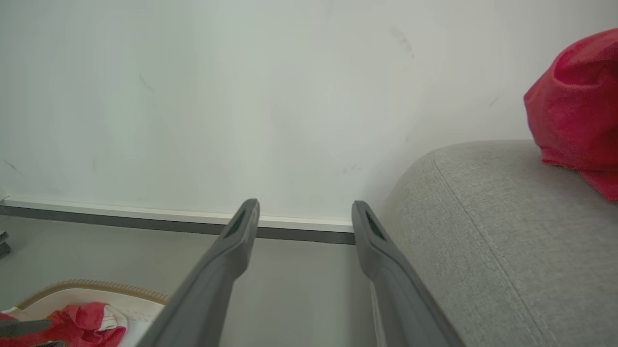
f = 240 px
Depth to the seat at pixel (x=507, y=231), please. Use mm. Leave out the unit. 163
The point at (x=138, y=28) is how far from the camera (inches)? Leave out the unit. 14.0
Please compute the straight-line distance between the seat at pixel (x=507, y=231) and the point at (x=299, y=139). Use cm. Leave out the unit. 34.3
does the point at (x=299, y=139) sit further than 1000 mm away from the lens No
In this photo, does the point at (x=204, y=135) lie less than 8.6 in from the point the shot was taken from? No
